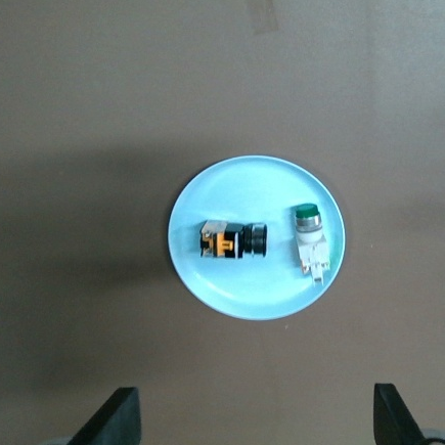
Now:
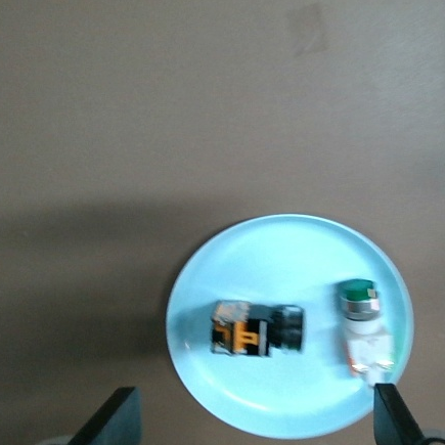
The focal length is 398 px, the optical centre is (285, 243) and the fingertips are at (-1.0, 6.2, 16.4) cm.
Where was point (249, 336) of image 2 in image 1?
[226, 243]
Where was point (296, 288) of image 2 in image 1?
[262, 211]
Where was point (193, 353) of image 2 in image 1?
[188, 257]
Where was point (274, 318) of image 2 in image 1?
[244, 231]
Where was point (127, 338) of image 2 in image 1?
[139, 248]
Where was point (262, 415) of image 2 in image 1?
[238, 303]
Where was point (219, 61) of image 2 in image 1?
[197, 39]
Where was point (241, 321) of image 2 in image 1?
[221, 233]
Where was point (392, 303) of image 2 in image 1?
[330, 220]
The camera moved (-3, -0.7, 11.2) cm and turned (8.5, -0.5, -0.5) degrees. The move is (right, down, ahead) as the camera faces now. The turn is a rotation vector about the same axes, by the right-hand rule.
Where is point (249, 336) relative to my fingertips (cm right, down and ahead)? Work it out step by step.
In image 1: (226, 243)
Lens distortion: small
With the camera's turn undone = (226, 243) rotated by (-8.5, 0.5, 0.5) degrees = (229, 302)
Parallax in y = 302 − 336 = -34 px
Pixels from centre = 302 − 243 = 59 px
Depth = (focal length × move down − pixels from centre × move ahead) / parallax = (398 × (-0.7) − 59 × 11.2) / (-34) = (-278.6 − 660.8) / (-34) = -939.4 / (-34) = 27.6 cm
Right of the camera = (x − centre x) × depth / focal length = (249 − 285) × 27.6 / 398 = -2.5 cm
Down from the camera = (y − centre y) × depth / focal length = (336 − 243) × 27.6 / 398 = 6.4 cm
Offset = (right, down, depth) − fingertips = (-2.5, 6.4, 27.6) − (-1.0, 6.2, 16.4) = (-1.5, 0.2, 11.2) cm
Would the fingertips close on that exact spot? no
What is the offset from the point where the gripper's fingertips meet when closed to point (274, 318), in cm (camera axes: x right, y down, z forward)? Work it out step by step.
In image 1: (244, 231)
Lens distortion: small
With the camera's turn undone = (244, 231) rotated by (-8.5, 0.5, 0.5) degrees = (247, 290)
Parallax in y = 290 − 318 = -28 px
Pixels from centre = 290 − 243 = 47 px
Depth = (focal length × move down − pixels from centre × move ahead) / parallax = (398 × (-0.7) − 47 × 11.2) / (-28) = (-278.6 − 526.4) / (-28) = -805 / (-28) = 28.8 cm
Right of the camera = (x − centre x) × depth / focal length = (274 − 285) × 28.8 / 398 = -0.8 cm
Down from the camera = (y − centre y) × depth / focal length = (318 − 243) × 28.8 / 398 = 5.4 cm
Offset = (right, down, depth) − fingertips = (-0.8, 5.4, 28.8) − (-1.0, 6.2, 16.4) = (0.2, -0.8, 12.4) cm
Would the fingertips close on that exact spot? no
